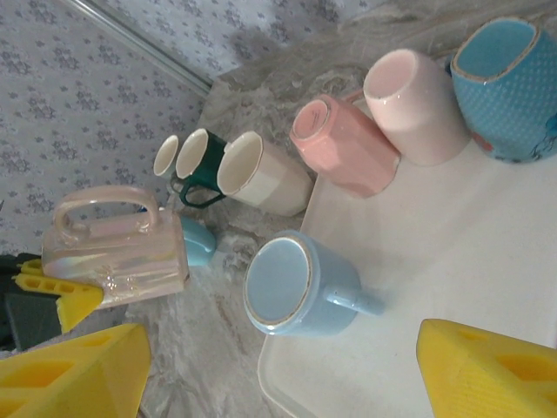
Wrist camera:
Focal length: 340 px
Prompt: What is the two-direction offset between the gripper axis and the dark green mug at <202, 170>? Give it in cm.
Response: 11.2 left / 8.8 down

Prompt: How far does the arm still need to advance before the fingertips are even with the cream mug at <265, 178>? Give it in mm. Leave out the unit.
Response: 302

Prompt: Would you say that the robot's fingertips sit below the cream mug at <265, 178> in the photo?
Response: yes

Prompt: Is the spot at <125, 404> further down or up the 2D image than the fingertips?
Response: down

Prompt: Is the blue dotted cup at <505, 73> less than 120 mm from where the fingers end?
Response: no

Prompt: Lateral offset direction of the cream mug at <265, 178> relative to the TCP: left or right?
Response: left

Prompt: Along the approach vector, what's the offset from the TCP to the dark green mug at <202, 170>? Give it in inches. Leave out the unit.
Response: 15.9

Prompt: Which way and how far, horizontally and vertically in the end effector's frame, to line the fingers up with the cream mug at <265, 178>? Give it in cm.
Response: 1.6 left / 6.4 down

